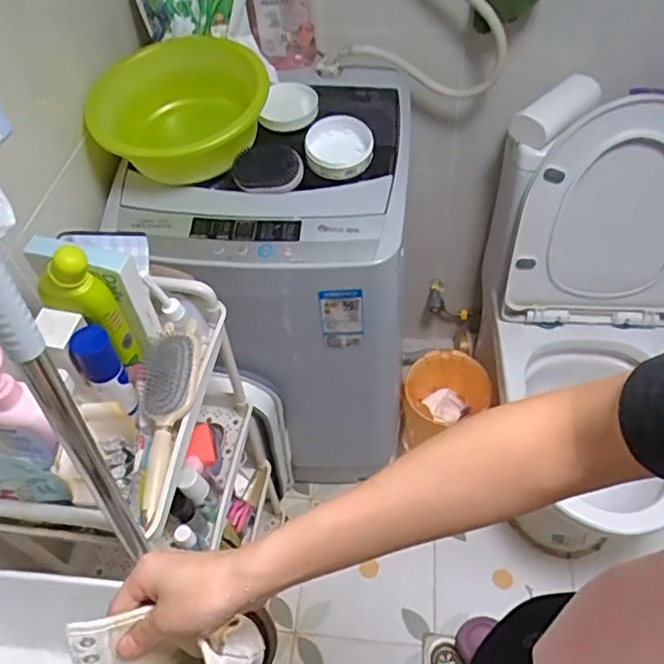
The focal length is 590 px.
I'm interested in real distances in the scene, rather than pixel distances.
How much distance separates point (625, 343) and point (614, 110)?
0.469 meters

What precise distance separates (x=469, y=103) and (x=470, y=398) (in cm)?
69.6

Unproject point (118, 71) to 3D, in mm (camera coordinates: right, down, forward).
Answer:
(-327, -398, 898)

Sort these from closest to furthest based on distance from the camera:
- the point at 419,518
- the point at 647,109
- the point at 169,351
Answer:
the point at 419,518 → the point at 169,351 → the point at 647,109

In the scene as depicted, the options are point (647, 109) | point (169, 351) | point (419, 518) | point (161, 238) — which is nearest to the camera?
point (419, 518)

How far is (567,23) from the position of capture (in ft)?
3.204

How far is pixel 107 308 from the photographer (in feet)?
2.093

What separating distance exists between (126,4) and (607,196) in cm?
88.6

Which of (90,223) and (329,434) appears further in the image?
(329,434)

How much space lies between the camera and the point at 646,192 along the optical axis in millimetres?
1025

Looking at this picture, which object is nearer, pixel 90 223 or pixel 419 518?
pixel 419 518

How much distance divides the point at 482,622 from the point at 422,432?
0.410 m

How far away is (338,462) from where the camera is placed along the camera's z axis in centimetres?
133.4

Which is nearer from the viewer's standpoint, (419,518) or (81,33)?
(419,518)

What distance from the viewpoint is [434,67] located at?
3.508 feet

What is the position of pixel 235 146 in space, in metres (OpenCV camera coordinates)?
(-0.142, -0.272, 0.861)

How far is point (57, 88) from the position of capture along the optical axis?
0.936 m

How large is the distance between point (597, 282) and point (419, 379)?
1.490 feet

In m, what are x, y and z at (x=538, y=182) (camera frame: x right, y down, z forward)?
(0.367, -0.267, 1.047)

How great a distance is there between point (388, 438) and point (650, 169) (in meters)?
0.736

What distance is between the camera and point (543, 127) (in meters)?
1.013

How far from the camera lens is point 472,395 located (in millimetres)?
1455

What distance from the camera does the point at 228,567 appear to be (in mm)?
372
